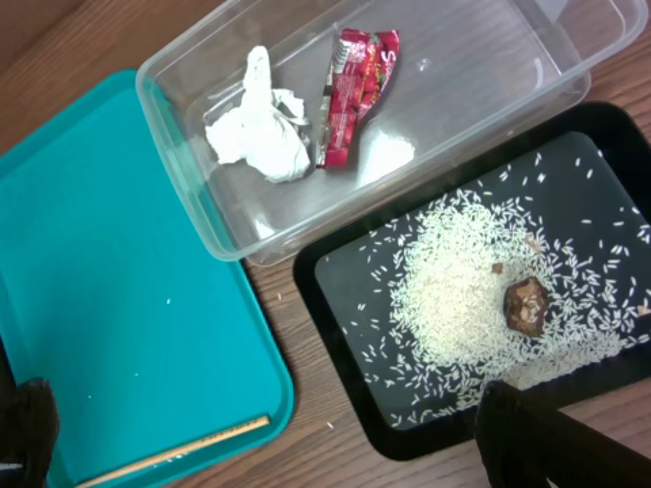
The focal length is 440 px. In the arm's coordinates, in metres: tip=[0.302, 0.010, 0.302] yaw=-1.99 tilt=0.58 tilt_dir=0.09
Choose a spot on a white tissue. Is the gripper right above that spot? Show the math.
White tissue: pixel (251, 134)
Going straight down, the gripper lands at: (372, 304)
Gap right in the picture ≈ -0.100 m
Gap up in the picture ≈ 0.150 m
Picture right, in the arm's axes = (cos(yaw), sin(yaw)) = (cos(-1.99), sin(-1.99)) = (-0.407, -0.913)
Picture up, in the arm's axes = (-sin(yaw), cos(yaw)) = (0.913, -0.407)
Move = gap right * picture right + gap up * picture up = -0.100 * (-0.407, -0.913) + 0.150 * (0.913, -0.407) = (0.178, 0.030) m
Target = tip + move = (0.302, 0.010) + (0.178, 0.030) = (0.480, 0.040) m
Length of the move = sqrt(0.178^2 + 0.030^2) = 0.181 m
Lined up (within 0.02 m)? 0.181 >= 0.02, so no
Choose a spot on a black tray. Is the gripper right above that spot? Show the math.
Black tray: pixel (604, 126)
Going straight down, the gripper lands at: (372, 304)
Gap right in the picture ≈ 0.175 m
Gap up in the picture ≈ 0.139 m
Picture right, in the arm's axes = (cos(yaw), sin(yaw)) = (cos(-1.99), sin(-1.99)) = (-0.407, -0.913)
Picture up, in the arm's axes = (-sin(yaw), cos(yaw)) = (0.913, -0.407)
Move = gap right * picture right + gap up * picture up = 0.175 * (-0.407, -0.913) + 0.139 * (0.913, -0.407) = (0.056, -0.216) m
Target = tip + move = (0.302, 0.010) + (0.056, -0.216) = (0.358, -0.206) m
Length of the move = sqrt(0.056^2 + (-0.216)^2) = 0.223 m
Lined up (within 0.02 m)? 0.223 >= 0.02, so no
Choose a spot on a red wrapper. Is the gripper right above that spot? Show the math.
Red wrapper: pixel (366, 52)
Going straight down, the gripper lands at: (372, 304)
Gap right in the picture ≈ 0.000 m
Gap up in the picture ≈ 0.218 m
Picture right, in the arm's axes = (cos(yaw), sin(yaw)) = (cos(-1.99), sin(-1.99)) = (-0.407, -0.913)
Picture up, in the arm's axes = (-sin(yaw), cos(yaw)) = (0.913, -0.407)
Move = gap right * picture right + gap up * picture up = 0.000 * (-0.407, -0.913) + 0.218 * (0.913, -0.407) = (0.199, -0.089) m
Target = tip + move = (0.302, 0.010) + (0.199, -0.089) = (0.501, -0.079) m
Length of the move = sqrt(0.199^2 + (-0.089)^2) = 0.218 m
Lined up (within 0.02 m)? 0.218 >= 0.02, so no
